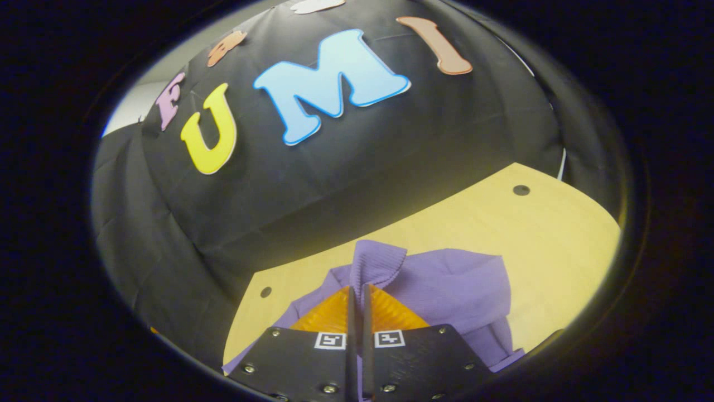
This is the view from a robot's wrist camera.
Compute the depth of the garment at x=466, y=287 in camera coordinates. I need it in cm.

roughly 20.3 centimetres

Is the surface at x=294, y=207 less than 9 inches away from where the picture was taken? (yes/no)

no

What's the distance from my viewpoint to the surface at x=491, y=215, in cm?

roughly 34.3 centimetres

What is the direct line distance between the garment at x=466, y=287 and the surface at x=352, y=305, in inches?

roughly 8.0 inches

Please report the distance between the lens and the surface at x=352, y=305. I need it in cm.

roughly 9.9 centimetres

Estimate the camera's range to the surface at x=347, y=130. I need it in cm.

roughly 39.8 centimetres

